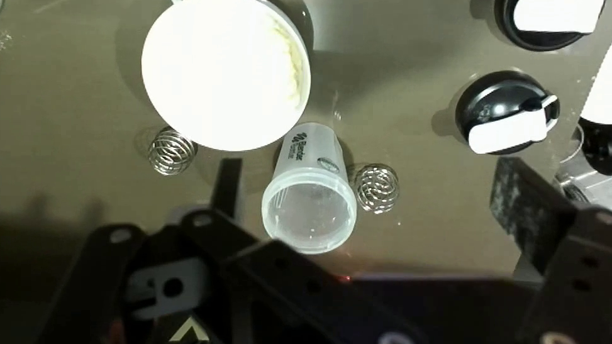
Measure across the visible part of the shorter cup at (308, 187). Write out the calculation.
Real span ≈ 8.3 cm
Endpoints: (273, 174), (357, 205)
Apparent span = √((357 − 273)² + (205 − 174)²) = 90 px
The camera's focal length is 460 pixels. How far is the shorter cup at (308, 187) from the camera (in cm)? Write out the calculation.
Distance from the camera = focal length × real span ÷ apparent span = 460 × 8.3 ÷ 90 = 42.4 cm
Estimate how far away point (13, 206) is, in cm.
63.7
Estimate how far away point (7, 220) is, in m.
0.649
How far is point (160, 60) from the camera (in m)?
0.446
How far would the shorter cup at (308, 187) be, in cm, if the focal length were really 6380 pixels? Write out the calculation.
Distance from the camera = focal length × real span ÷ apparent span = 6380 × 8.3 ÷ 90 = 588.4 cm
